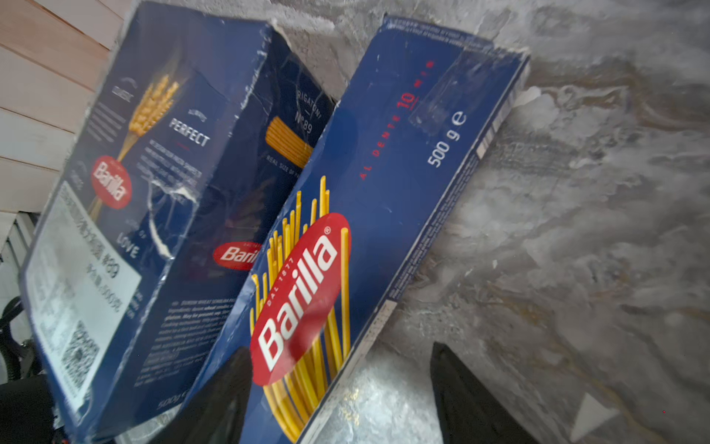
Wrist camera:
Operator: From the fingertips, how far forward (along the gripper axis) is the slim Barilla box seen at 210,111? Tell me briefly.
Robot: Something like 56 mm.
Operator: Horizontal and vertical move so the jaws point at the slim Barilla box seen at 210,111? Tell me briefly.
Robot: 59 mm to the left and 78 mm up, then it's aligned.
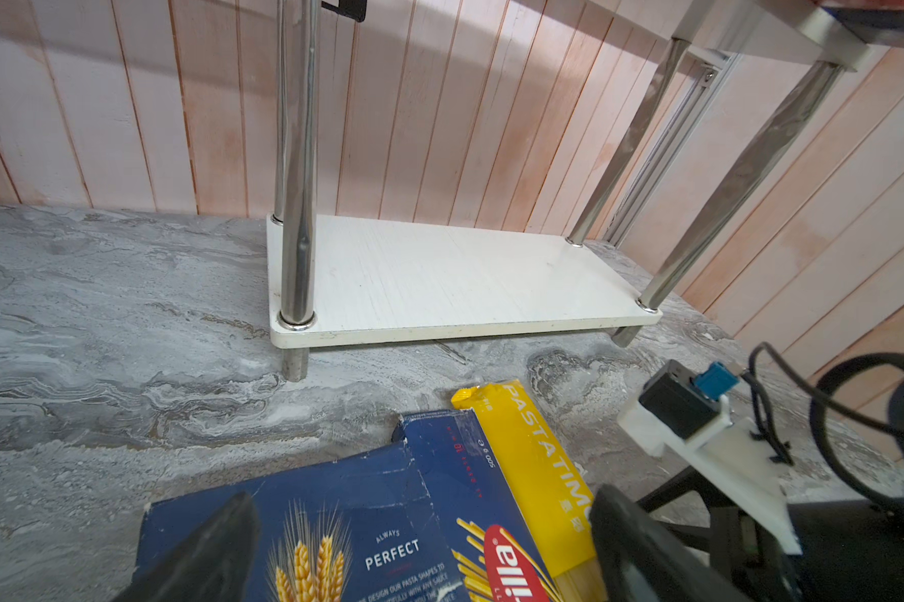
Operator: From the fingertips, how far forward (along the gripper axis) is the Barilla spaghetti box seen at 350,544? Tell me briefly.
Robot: Something like 38 mm.
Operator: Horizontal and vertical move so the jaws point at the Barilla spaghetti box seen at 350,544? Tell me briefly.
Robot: 36 mm to the left and 82 mm down, then it's aligned.
